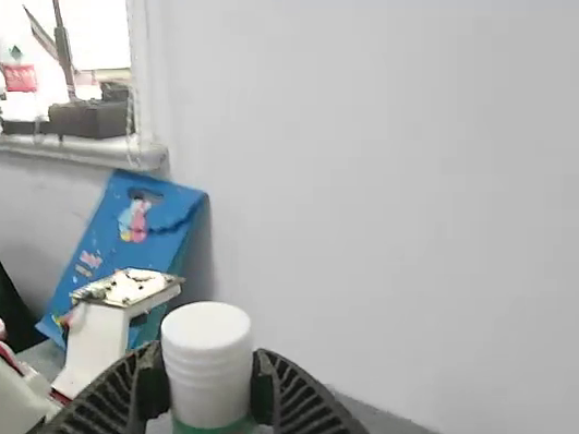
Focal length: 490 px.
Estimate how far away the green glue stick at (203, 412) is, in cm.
11.8
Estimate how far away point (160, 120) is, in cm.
68.8
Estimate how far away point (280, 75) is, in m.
0.546
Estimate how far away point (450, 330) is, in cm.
49.7
